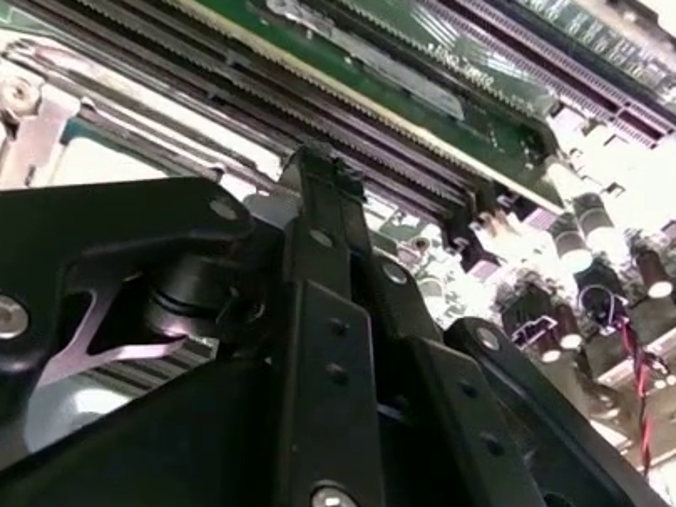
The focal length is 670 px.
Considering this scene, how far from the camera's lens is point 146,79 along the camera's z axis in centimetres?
15.6

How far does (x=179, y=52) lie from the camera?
15.2cm

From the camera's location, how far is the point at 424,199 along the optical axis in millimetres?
176

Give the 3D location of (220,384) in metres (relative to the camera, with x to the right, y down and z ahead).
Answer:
(-0.014, 0.016, 0.081)

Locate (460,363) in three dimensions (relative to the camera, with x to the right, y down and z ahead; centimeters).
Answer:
(1.8, 1.6, 9.9)

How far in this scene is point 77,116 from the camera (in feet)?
0.522

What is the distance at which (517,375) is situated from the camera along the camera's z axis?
0.114 meters

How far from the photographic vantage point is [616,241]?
189mm

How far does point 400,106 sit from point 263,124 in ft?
0.146

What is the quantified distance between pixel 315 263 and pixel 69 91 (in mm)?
87

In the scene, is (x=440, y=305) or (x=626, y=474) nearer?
(x=626, y=474)

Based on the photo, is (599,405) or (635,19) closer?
(635,19)

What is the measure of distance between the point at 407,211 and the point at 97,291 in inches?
4.08

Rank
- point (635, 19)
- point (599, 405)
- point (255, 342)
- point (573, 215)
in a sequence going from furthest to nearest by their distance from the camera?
point (599, 405), point (573, 215), point (255, 342), point (635, 19)

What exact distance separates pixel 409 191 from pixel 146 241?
94mm

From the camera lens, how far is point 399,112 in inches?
5.06

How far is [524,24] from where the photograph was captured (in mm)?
139

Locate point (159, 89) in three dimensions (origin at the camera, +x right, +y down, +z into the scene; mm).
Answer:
(-43, -40, 157)

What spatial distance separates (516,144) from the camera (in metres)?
0.152

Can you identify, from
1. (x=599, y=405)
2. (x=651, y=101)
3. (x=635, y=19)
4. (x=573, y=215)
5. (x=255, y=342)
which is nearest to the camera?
(x=635, y=19)

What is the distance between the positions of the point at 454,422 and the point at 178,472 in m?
0.036

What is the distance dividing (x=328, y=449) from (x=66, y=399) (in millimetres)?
192

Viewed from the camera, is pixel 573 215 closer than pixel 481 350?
No
